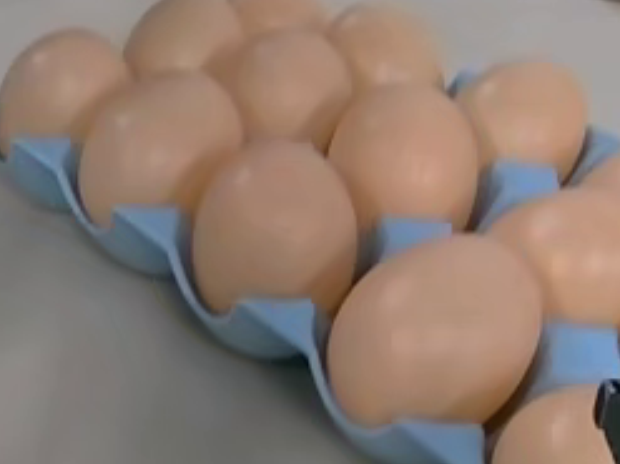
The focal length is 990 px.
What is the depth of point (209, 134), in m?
0.268
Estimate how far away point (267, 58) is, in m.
0.296
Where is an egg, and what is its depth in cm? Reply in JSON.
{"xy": [435, 332], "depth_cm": 21.4}
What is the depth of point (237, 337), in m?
0.247
